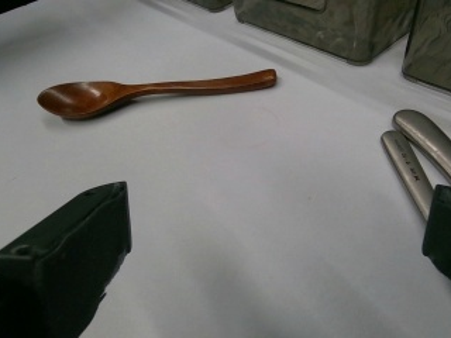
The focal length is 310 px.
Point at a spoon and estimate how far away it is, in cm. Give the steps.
Location: (76, 100)
Edges: (39, 103), (264, 88)
Span in the image = sqrt((264 - 39)^2 + (103 - 88)^2) = 225 px
Actual span: about 17.0 cm
Depth = focal length * actual span / span in the image = 310 * 17.0 / 225 = 23.4 cm
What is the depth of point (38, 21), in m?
0.404
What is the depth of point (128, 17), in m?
0.357
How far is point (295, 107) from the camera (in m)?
0.203
